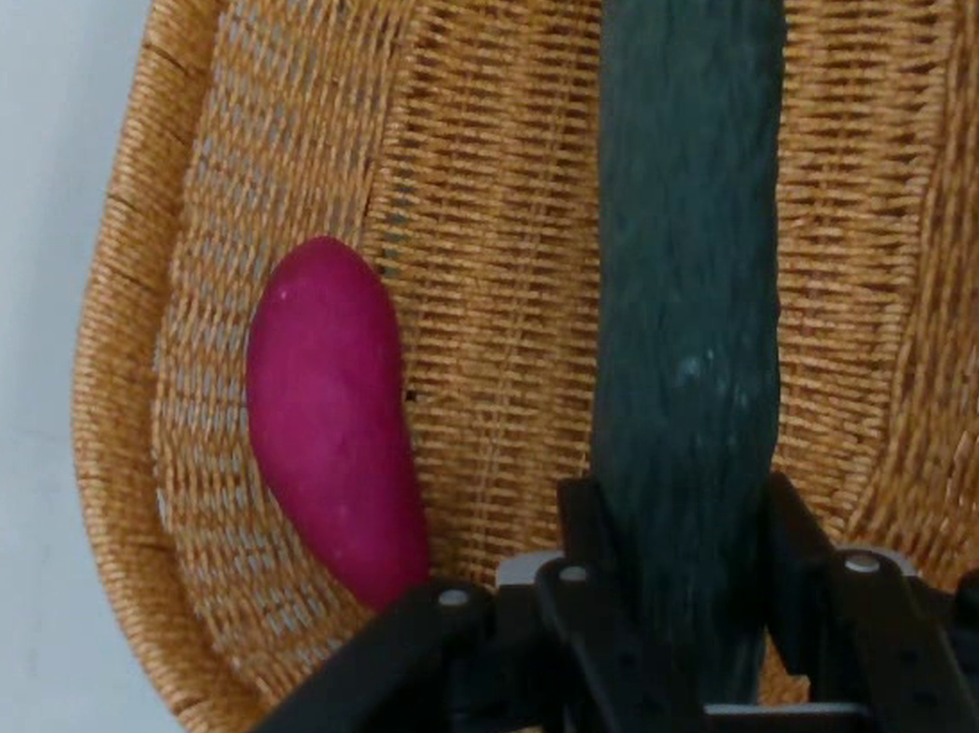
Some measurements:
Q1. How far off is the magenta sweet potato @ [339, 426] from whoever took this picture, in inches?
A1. 12.3 in from the camera.

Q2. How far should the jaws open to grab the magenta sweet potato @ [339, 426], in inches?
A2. About 1.8 in across.

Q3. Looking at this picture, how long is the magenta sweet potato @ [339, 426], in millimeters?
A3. About 108 mm.

